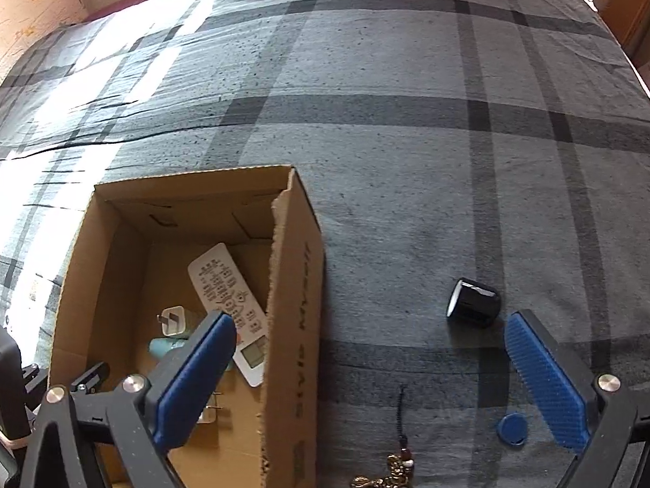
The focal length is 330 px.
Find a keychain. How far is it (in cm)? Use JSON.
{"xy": [393, 479], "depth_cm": 20.8}
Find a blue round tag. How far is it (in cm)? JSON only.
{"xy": [511, 428], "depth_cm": 21.7}
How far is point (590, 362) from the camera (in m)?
0.236
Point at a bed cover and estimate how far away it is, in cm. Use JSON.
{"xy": [432, 113], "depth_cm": 38.4}
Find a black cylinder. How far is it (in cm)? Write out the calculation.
Position in the image: (473, 304)
Edge pixels: (471, 323), (479, 282)
Span in pixels = √((479 - 471)² + (323 - 282)²) = 42 px
Real span ≈ 3.3 cm
Distance from the camera = focal length × real span / span in pixels = 330 × 3.3 / 42 = 25.9 cm
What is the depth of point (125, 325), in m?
0.258
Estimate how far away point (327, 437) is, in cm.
22.7
